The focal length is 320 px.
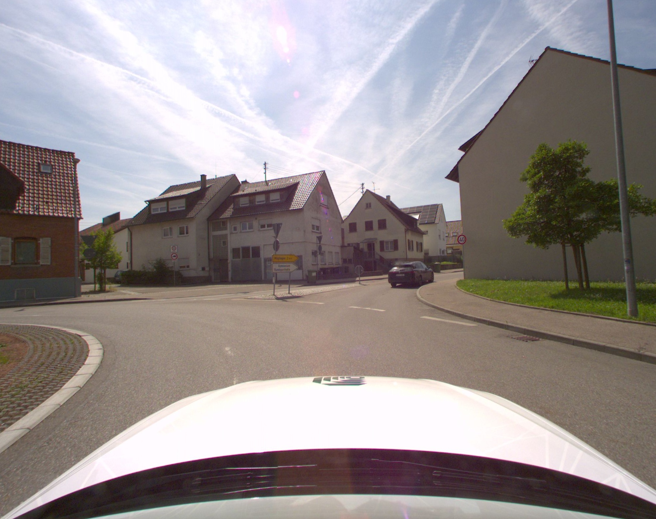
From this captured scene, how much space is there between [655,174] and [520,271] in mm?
6526

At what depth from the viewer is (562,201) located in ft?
31.5

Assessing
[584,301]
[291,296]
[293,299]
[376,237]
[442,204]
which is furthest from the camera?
[442,204]

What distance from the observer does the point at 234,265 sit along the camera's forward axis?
102 ft

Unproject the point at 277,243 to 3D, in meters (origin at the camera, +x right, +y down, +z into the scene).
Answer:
(-4.56, -1.48, 29.00)

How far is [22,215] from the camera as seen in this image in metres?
17.5

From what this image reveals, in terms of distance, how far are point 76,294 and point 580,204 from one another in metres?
24.5

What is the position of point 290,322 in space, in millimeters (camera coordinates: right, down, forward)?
(-963, 1592, 8249)

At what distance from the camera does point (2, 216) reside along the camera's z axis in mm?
17138

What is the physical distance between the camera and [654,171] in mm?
12791

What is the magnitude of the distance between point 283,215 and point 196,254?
9.18 m

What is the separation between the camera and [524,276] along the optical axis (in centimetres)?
1658

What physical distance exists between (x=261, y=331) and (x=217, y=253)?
87.0 ft

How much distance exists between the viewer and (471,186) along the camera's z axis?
61.2 feet

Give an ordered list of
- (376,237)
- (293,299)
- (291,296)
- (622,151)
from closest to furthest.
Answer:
(622,151)
(293,299)
(291,296)
(376,237)

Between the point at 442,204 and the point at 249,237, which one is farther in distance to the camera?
the point at 442,204

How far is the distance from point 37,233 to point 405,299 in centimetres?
2033

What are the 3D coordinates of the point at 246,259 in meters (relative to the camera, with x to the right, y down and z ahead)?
(-7.81, -0.04, 30.56)

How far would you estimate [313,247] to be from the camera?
29518 millimetres

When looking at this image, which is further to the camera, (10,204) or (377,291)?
(10,204)

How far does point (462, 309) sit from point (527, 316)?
178 centimetres

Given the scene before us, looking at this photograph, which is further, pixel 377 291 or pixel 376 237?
pixel 376 237

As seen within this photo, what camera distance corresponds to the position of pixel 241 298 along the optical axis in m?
15.4
